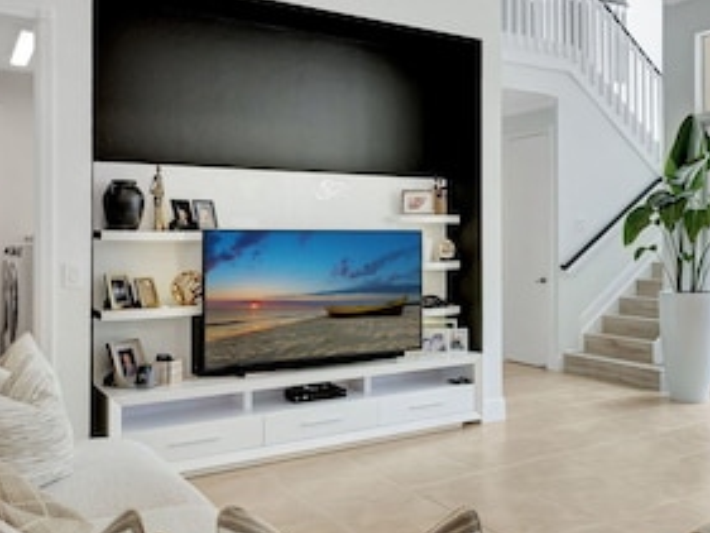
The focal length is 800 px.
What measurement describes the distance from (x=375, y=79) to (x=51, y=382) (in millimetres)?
2984

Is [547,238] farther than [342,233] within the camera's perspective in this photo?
Yes

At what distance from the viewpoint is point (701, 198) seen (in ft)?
18.6

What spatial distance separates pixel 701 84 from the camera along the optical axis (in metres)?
5.98

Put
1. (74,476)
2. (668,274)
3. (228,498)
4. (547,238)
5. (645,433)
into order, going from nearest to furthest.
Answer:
(74,476) < (228,498) < (645,433) < (668,274) < (547,238)

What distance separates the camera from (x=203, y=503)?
2.55 meters

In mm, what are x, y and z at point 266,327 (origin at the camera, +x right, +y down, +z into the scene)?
(-448, 325, 4556)

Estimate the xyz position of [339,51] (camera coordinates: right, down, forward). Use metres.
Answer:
(-0.07, -1.35, 5.05)

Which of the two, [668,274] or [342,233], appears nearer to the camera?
[342,233]

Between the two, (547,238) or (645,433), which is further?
(547,238)

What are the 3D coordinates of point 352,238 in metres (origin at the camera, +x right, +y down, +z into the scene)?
(0.01, -0.17, 4.77)

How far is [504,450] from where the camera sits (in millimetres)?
4476

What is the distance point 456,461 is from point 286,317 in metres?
1.22

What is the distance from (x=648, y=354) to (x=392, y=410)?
276 centimetres

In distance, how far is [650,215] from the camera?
5.75 metres

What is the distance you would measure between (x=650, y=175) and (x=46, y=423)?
6624 mm

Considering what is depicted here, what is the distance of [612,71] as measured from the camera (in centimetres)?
763

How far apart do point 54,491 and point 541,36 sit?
5.83m

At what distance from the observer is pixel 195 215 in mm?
4535

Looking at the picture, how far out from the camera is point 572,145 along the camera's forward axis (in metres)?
7.29

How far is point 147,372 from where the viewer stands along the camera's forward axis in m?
4.31

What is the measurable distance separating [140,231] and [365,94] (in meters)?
1.65

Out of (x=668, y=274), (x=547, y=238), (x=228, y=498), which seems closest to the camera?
(x=228, y=498)
